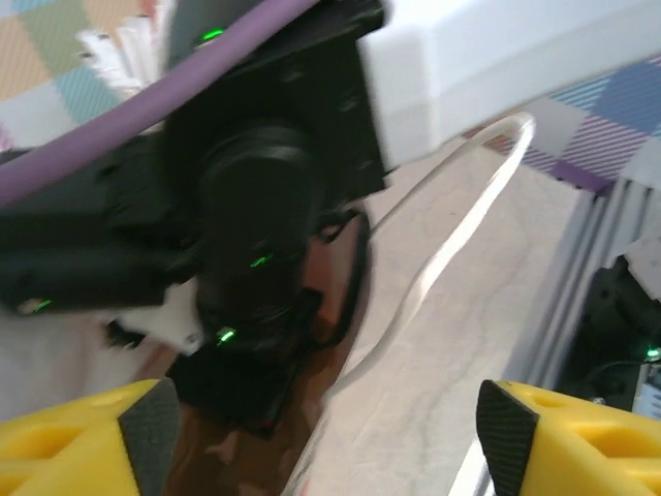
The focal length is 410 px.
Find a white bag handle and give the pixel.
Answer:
[454, 238]

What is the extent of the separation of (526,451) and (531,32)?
10.4 cm

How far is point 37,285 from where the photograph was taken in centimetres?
15.1

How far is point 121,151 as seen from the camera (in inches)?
6.22

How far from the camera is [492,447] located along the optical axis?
0.301ft

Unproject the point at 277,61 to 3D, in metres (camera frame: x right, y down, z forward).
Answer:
(-0.011, -0.044, 0.095)

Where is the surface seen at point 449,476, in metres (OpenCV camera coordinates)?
(0.115, 0.208, 0.368)

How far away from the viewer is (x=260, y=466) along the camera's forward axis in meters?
0.349

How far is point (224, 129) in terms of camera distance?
105 millimetres

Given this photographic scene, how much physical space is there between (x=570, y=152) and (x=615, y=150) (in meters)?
0.061

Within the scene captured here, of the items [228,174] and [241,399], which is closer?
[228,174]

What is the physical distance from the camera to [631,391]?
0.421 m

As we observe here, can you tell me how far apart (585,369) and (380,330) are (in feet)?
0.736

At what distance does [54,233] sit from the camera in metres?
0.143

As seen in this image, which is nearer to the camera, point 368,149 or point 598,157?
point 368,149

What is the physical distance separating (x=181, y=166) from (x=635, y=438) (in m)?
0.115

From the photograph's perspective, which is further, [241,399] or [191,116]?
[241,399]

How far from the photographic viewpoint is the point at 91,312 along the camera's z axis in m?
0.169
